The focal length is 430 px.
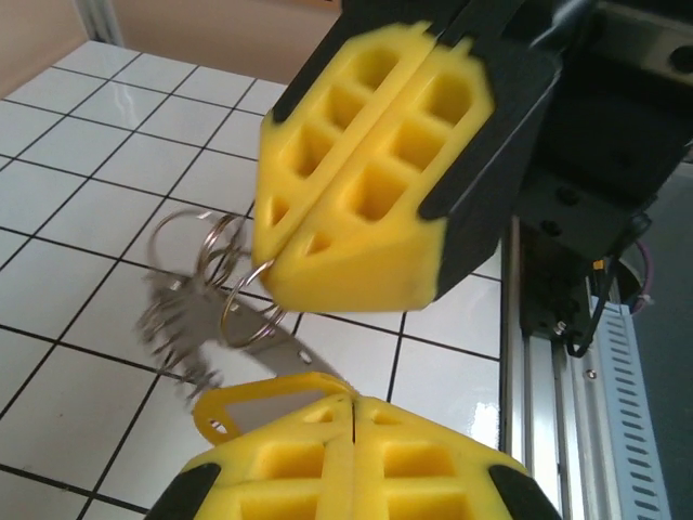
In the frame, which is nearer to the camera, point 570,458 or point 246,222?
point 570,458

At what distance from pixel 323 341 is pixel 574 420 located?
0.785ft

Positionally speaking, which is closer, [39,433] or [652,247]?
[39,433]

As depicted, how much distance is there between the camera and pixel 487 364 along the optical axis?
1.345ft

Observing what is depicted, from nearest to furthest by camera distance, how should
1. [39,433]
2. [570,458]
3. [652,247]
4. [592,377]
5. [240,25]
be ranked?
[39,433] → [570,458] → [592,377] → [652,247] → [240,25]

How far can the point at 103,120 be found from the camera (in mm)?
583

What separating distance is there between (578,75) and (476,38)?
0.112 ft

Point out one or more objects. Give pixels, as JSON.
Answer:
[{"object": "keyring", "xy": [247, 309]}, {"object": "flat silvery key", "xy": [276, 345]}]

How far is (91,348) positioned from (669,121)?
42.9 cm

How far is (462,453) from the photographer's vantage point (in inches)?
2.65

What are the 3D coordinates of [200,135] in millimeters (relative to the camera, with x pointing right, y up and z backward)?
(-197, 173, -585)

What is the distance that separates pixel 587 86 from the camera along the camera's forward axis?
10.4 cm

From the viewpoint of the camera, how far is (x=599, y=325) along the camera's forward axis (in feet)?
1.480

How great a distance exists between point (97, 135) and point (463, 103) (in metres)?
0.606

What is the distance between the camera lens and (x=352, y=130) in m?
0.091

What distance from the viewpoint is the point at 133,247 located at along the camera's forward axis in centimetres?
45.5

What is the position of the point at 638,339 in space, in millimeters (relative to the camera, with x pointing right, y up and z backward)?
(308, -81, -444)

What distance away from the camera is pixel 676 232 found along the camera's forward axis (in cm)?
55.5
